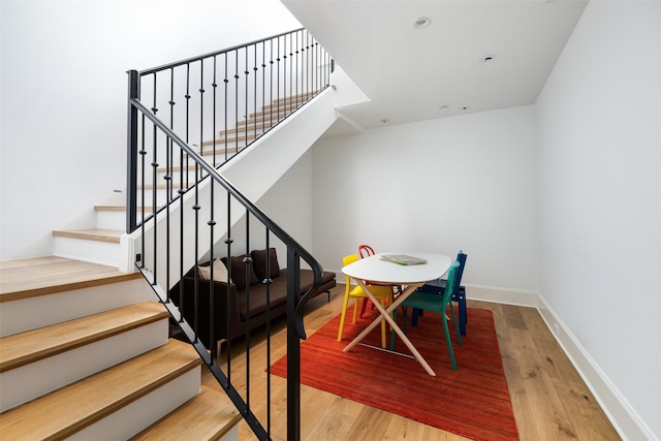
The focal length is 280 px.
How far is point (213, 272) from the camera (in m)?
3.072
